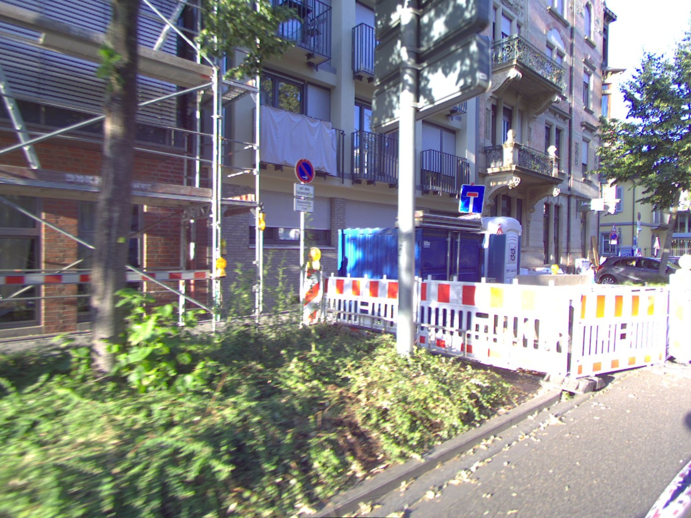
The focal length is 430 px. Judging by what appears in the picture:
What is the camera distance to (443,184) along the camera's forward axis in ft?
48.8

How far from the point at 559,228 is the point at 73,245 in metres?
21.2

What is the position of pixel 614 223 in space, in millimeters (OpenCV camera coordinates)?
(22988, -2929, 36169)

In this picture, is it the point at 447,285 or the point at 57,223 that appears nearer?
the point at 447,285

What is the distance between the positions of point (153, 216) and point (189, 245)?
2.93ft

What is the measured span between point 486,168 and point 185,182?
1163cm

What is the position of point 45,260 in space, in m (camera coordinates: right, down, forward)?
(-5.12, 0.02, 7.43)

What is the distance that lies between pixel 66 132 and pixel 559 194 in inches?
816

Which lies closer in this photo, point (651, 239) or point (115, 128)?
point (115, 128)

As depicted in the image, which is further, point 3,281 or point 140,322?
point 140,322

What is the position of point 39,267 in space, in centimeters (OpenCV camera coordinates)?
(-535, 14, 761)

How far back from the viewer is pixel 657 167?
14.7 metres

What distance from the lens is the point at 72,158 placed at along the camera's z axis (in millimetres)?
7667

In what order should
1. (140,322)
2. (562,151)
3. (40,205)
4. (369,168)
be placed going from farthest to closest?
1. (562,151)
2. (369,168)
3. (140,322)
4. (40,205)

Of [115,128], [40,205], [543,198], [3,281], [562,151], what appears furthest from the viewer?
[562,151]

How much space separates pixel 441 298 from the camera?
602 centimetres

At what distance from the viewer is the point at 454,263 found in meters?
7.30

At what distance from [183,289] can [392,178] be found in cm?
635

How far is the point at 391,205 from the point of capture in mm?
13284

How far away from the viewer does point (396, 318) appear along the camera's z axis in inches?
279

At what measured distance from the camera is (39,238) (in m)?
7.52

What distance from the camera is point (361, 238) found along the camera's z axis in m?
7.74

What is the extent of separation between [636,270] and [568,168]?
6.76 metres
